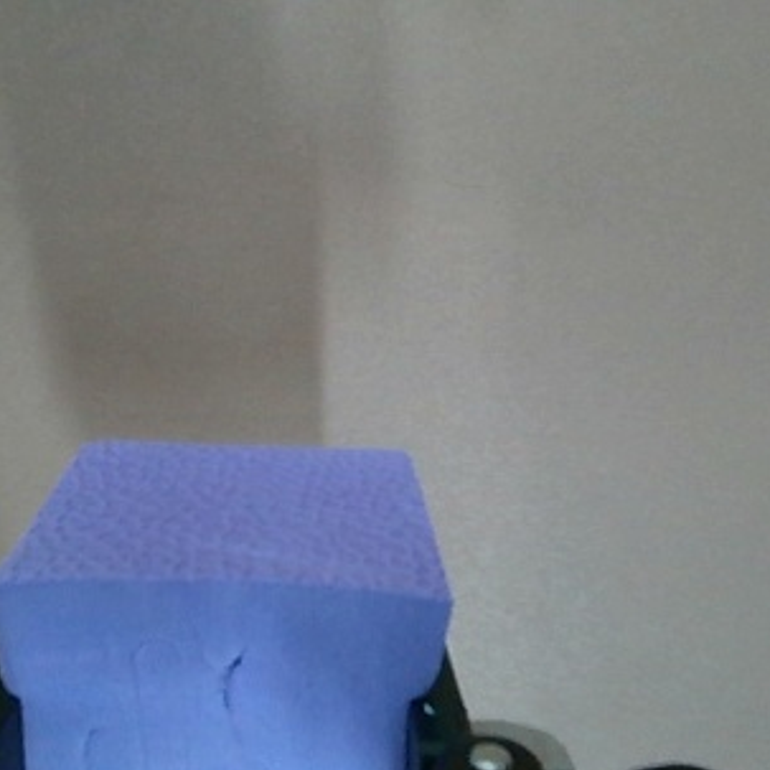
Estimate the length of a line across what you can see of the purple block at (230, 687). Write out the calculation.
True size ≈ 5.6 cm
Edges: (8, 687), (425, 687)
Apparent size = 425 - 8 = 417 px
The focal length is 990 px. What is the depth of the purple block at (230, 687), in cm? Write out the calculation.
Distance = focal length × true size / apparent size = 990 × 5.6 / 417 = 13.3 cm
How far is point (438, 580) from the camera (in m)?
0.130
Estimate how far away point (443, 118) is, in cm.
24.6
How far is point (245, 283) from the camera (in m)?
0.253
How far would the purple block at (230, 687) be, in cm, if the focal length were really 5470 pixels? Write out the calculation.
Distance = focal length × true size / apparent size = 5470 × 5.6 / 417 = 73.5 cm
